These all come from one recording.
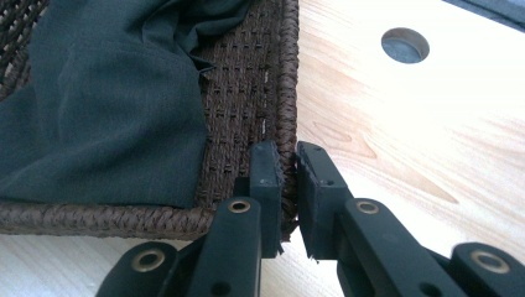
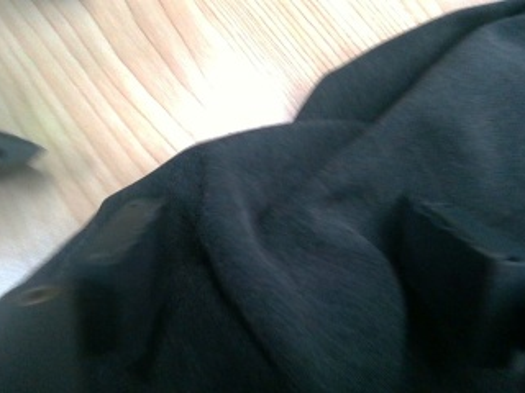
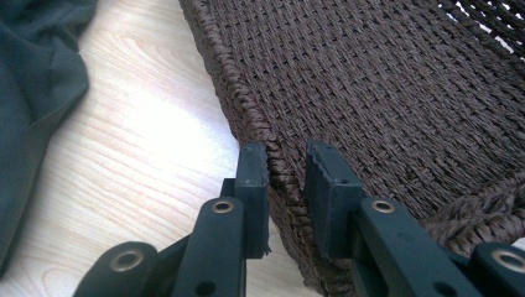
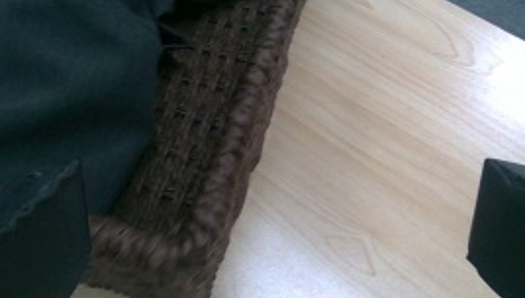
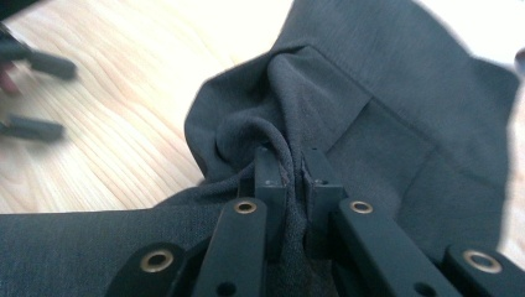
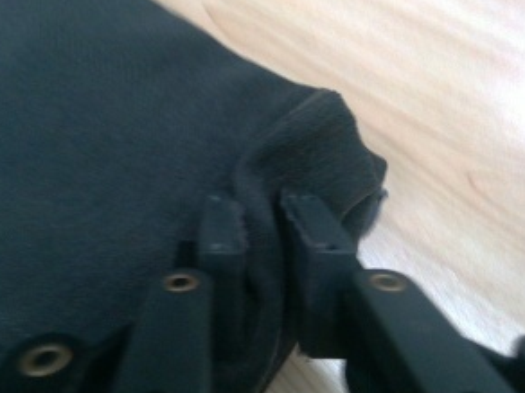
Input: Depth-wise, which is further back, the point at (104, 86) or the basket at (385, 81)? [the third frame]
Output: point at (104, 86)
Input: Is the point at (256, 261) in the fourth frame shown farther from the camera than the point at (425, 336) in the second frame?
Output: yes
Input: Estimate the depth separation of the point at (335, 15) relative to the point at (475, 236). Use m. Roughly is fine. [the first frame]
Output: 0.09
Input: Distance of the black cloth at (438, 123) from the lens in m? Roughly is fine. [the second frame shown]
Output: 0.11
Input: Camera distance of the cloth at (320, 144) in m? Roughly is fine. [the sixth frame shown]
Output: 0.10
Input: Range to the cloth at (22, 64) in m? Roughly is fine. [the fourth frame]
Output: 0.19
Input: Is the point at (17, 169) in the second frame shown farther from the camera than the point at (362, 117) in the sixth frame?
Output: no
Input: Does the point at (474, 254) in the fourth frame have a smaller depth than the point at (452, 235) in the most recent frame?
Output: yes
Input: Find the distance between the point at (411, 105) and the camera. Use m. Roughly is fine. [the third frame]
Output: 0.22
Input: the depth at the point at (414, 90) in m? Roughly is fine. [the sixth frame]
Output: 0.15
